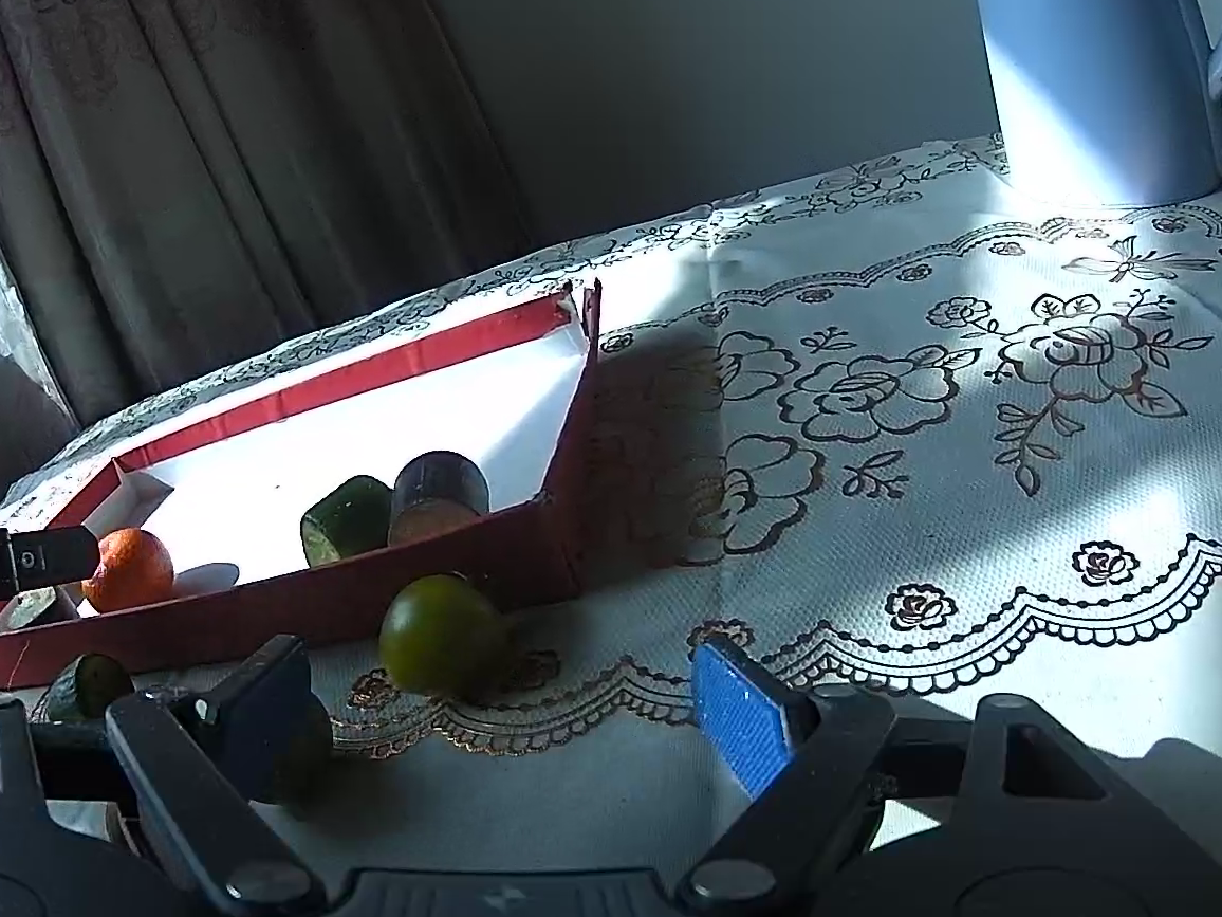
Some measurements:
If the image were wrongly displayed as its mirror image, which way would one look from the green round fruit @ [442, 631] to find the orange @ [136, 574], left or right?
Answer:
right
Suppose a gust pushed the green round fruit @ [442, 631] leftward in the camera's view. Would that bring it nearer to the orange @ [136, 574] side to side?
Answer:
yes
